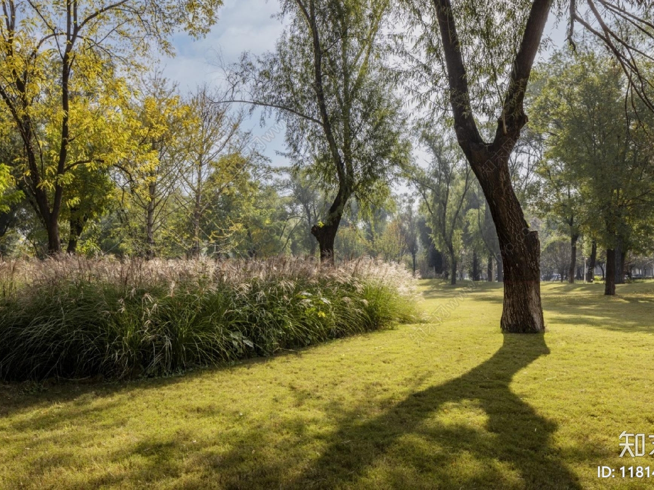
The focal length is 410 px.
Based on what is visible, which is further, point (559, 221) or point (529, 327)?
point (559, 221)

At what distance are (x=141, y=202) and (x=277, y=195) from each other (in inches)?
1007

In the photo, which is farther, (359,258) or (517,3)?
(359,258)

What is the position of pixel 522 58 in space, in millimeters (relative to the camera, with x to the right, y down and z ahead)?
(3324, -3160, 6825)

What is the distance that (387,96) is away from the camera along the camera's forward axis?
1209 cm

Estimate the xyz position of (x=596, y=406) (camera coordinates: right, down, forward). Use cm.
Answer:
(249, 149, 369)

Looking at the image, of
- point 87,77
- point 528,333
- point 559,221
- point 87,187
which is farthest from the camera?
point 559,221

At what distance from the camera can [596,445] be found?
2974 millimetres

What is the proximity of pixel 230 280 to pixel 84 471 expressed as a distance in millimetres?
4002

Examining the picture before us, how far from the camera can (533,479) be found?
2577 millimetres

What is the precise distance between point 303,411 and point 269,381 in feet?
3.46

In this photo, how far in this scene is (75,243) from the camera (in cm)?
1748

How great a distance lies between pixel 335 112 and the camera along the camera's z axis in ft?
37.5

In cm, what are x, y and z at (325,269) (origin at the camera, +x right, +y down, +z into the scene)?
(-3, 52, 853)

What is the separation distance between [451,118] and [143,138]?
34.1ft

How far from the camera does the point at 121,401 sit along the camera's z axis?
426 centimetres

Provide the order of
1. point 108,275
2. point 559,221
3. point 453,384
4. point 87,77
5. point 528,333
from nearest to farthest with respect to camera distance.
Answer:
point 453,384, point 108,275, point 528,333, point 87,77, point 559,221

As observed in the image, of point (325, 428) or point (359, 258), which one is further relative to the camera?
point (359, 258)

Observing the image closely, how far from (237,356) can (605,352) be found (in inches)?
210

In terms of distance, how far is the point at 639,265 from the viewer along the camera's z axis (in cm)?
5254

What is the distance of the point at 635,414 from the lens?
137 inches

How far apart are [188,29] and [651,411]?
34.5 ft

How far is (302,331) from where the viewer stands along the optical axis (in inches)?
274
